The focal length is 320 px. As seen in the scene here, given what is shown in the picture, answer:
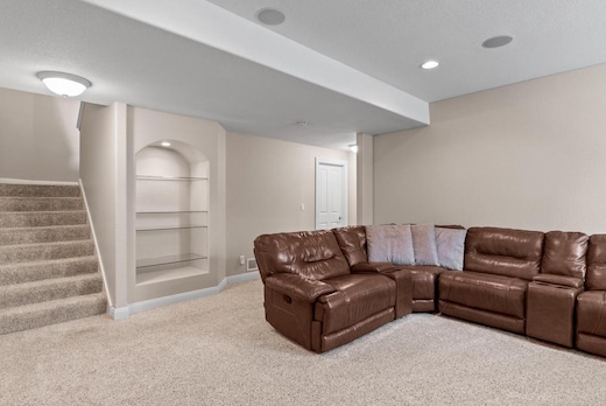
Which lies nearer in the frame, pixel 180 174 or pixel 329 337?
pixel 329 337

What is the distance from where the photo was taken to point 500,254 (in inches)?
148

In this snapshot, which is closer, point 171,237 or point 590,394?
point 590,394

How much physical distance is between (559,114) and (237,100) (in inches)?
145

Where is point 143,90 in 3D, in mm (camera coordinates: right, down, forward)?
(-1629, -1147, 3213)

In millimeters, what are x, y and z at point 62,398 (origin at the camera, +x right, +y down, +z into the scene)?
(-1565, 1267, 2035)

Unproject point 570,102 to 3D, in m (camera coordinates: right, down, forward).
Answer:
(2.98, -1.12, 3.64)

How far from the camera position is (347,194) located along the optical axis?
726 centimetres

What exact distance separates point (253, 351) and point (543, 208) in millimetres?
3657

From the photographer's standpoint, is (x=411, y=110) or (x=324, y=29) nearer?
(x=324, y=29)

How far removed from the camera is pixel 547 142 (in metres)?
3.81

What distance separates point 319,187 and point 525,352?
4.46m

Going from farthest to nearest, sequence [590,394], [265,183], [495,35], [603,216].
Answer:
1. [265,183]
2. [603,216]
3. [495,35]
4. [590,394]

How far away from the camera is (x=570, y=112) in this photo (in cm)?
365

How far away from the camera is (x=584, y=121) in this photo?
357cm

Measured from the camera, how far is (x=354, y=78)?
3.52 m

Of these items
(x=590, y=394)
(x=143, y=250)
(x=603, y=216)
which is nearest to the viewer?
(x=590, y=394)

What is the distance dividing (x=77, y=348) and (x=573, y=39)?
5.17 m

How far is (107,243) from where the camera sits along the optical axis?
380 centimetres

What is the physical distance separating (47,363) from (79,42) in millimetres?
2454

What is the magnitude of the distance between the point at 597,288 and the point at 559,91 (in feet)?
7.12

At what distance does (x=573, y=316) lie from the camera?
2.79 m

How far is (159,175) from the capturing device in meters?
4.56
